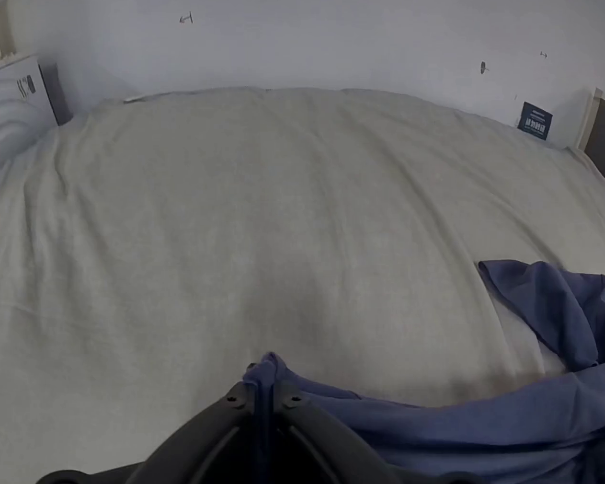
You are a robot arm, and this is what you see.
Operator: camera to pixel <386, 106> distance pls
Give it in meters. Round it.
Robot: 0.60 m
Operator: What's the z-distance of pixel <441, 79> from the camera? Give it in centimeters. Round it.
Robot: 75 cm
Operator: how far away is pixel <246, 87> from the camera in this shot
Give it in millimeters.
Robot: 736 mm
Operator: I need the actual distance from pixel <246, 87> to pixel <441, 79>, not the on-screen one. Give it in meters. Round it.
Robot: 0.64 m
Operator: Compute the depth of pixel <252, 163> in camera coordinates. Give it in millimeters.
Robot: 339 mm
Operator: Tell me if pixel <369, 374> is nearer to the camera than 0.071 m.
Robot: no
